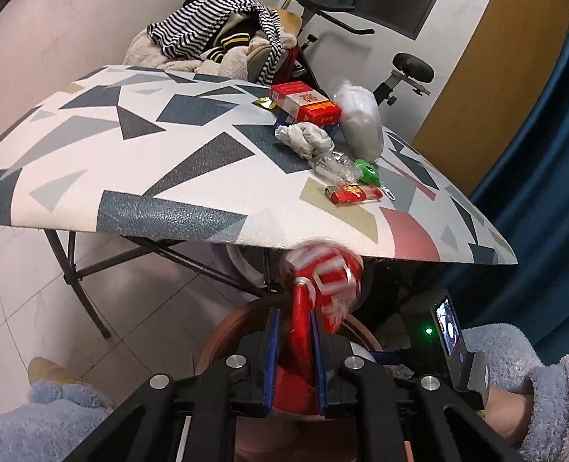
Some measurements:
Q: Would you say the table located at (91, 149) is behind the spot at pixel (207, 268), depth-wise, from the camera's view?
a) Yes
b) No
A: b
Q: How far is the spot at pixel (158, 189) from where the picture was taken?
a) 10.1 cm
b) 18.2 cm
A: b
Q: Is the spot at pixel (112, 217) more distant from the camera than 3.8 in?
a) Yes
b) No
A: a
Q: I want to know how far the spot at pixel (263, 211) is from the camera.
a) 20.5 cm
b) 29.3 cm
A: a
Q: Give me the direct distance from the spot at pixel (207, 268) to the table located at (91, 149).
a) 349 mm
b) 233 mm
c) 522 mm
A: b
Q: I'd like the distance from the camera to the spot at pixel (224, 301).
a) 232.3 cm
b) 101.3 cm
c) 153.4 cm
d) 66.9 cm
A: d
